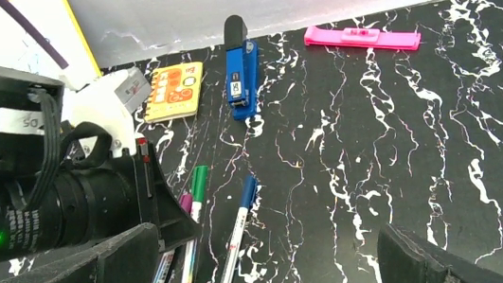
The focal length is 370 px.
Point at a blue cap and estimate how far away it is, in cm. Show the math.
Location: (247, 199)
Endpoints: (246, 206), (253, 176)
Size in pixels = √((253 − 246)² + (206 − 176)²) = 31 px
Actual size ≈ 3.7 cm
Depth = focal length × actual size / size in pixels = 370 × 3.7 / 31 = 44.2 cm
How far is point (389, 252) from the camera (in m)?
0.132
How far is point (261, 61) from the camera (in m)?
0.550
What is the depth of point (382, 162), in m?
0.415
